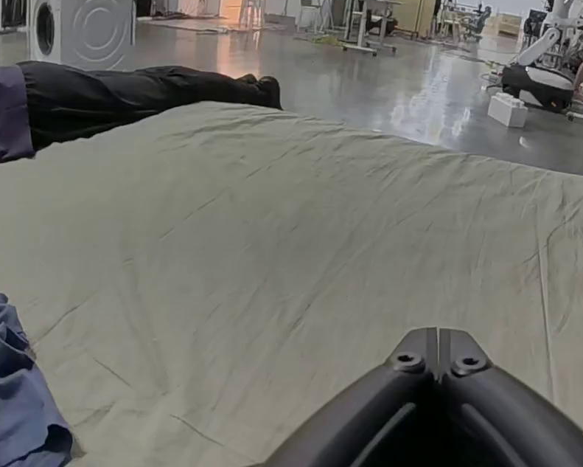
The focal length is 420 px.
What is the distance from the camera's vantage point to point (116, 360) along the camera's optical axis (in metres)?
0.377

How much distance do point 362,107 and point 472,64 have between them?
297.6cm

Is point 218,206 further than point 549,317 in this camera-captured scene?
Yes

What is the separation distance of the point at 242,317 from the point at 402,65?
479.2cm

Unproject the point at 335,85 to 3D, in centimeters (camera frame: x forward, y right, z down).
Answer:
(354.4, 35.2, -129.7)

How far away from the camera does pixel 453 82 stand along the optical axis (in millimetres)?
3959

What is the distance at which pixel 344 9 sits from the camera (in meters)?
6.057

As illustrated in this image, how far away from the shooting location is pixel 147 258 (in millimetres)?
510

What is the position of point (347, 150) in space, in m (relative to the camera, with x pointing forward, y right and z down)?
(0.832, 0.111, -0.167)

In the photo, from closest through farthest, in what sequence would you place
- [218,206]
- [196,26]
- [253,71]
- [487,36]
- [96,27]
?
[218,206]
[96,27]
[253,71]
[487,36]
[196,26]

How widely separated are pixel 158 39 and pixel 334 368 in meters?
5.738

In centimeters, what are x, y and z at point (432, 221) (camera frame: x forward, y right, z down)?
(59.8, 20.7, -1.5)

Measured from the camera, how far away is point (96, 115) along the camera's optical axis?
33.97 inches

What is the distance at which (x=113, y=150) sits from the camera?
0.786 metres

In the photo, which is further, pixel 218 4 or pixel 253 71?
pixel 218 4

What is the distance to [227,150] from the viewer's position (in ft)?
2.643

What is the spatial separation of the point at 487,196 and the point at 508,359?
15.10 inches

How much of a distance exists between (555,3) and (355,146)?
333.3 cm

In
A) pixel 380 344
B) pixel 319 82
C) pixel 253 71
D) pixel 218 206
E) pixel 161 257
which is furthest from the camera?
pixel 253 71

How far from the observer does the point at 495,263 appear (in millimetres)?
503

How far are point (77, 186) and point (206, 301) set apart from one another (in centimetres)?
35.8

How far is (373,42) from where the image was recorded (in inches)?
215.27

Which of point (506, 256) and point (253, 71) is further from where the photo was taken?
point (253, 71)
